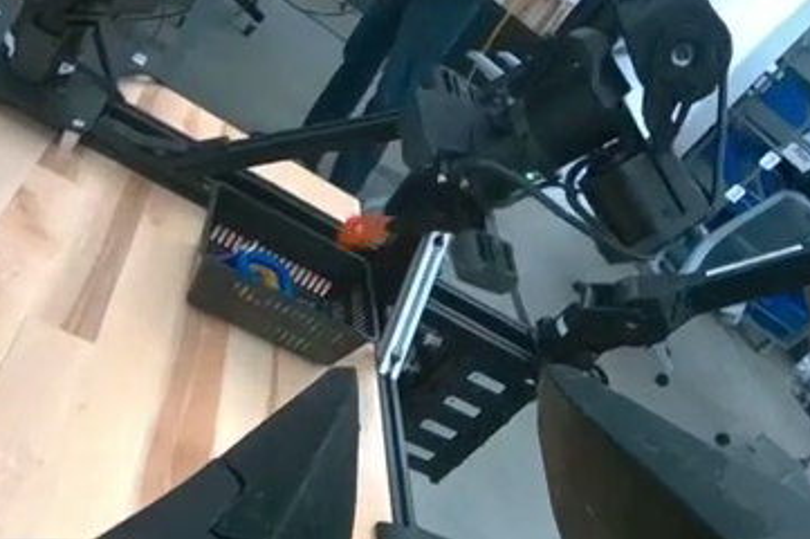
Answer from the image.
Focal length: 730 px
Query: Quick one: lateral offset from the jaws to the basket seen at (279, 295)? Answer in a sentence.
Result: The arm's lateral step to align the jaws with the basket seen at (279, 295) is 95 millimetres to the left.
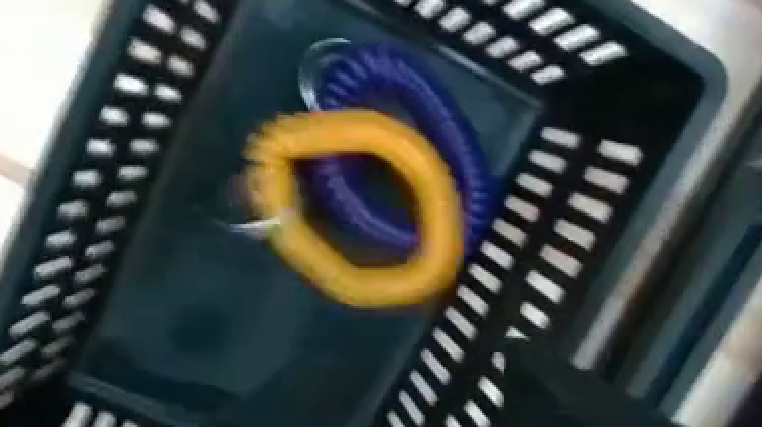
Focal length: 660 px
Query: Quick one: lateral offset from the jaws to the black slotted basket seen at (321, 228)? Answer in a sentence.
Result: The arm's lateral step to align the jaws with the black slotted basket seen at (321, 228) is 21 millimetres to the left.
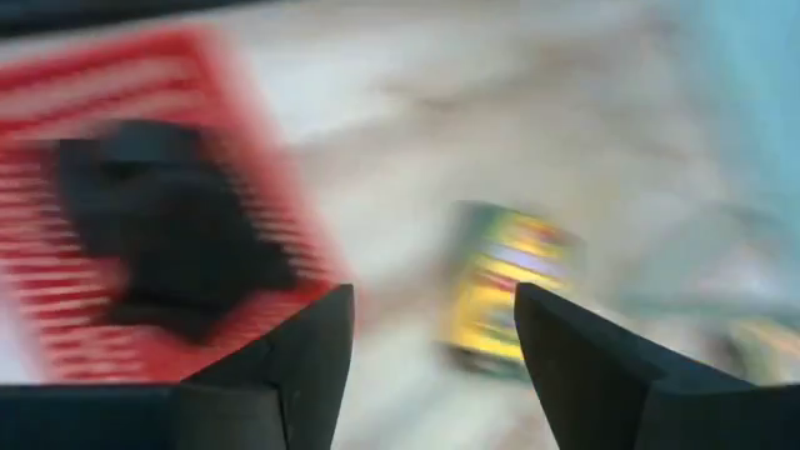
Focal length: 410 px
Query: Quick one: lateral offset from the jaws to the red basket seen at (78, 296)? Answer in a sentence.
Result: The arm's lateral step to align the jaws with the red basket seen at (78, 296) is 160 millimetres to the left.
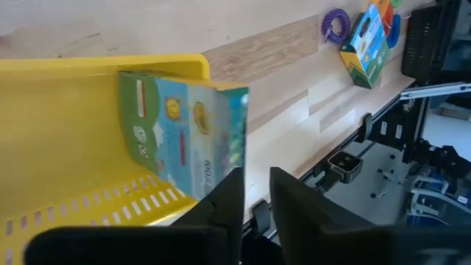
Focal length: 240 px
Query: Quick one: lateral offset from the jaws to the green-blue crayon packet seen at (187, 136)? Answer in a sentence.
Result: The arm's lateral step to align the jaws with the green-blue crayon packet seen at (187, 136) is 37 millimetres to the left.
